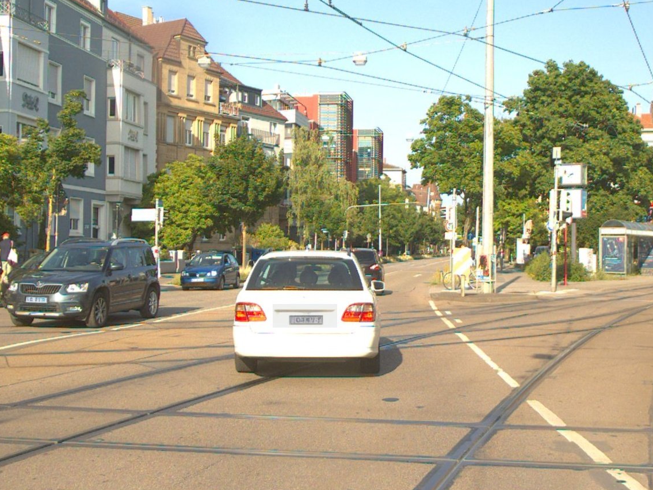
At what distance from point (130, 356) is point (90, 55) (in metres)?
42.9

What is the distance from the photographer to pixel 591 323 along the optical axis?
68.3 feet

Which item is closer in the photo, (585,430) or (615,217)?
(585,430)

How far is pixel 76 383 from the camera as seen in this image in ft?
35.2

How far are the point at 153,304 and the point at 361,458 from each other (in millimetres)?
14199

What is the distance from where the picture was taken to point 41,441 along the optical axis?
24.7 feet

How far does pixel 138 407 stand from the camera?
9.15 meters

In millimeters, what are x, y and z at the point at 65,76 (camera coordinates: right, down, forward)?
(-14088, -8648, 50166)

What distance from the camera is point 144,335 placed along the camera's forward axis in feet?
54.6

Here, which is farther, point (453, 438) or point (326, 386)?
point (326, 386)

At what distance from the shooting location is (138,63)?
61543mm

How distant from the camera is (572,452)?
284 inches

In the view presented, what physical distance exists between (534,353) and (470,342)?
1893 millimetres

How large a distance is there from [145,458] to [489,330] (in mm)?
12784

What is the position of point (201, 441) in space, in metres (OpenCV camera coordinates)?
(-1.01, 1.51, 7.51)

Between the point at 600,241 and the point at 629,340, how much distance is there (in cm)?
3298

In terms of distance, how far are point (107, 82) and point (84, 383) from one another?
4738 cm

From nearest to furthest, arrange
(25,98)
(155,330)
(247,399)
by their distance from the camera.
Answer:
(247,399), (155,330), (25,98)

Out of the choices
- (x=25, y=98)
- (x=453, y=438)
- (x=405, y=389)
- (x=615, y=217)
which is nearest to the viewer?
(x=453, y=438)

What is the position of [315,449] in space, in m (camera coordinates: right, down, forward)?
(-0.09, 1.55, 7.40)

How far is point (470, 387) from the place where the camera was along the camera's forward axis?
10814 millimetres

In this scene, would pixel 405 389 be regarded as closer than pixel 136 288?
Yes

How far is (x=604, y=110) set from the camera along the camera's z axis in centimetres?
6005
